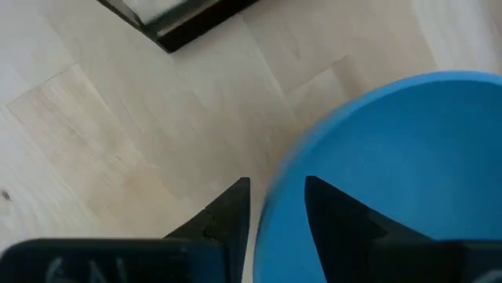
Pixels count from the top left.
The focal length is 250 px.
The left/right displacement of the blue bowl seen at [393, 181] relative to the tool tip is 7.2 centimeters right.
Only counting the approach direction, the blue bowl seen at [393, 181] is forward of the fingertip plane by 3.5 centimeters.
